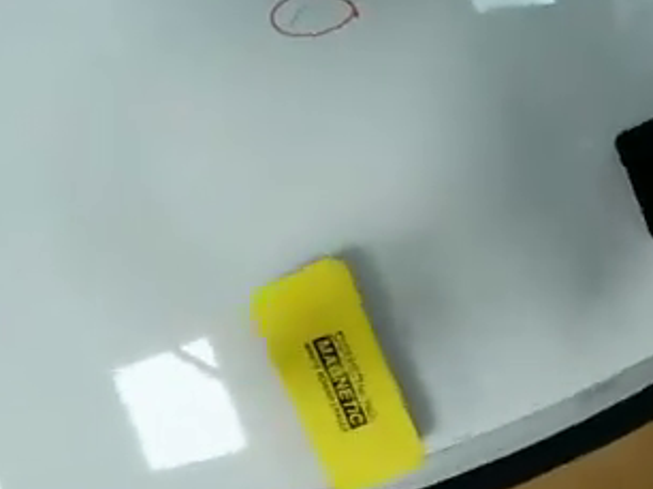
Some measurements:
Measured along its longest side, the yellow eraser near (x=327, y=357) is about 10.8 centimeters.
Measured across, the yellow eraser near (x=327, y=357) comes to 4.5 centimeters.
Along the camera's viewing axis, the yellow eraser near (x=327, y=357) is 20.3 centimeters out.
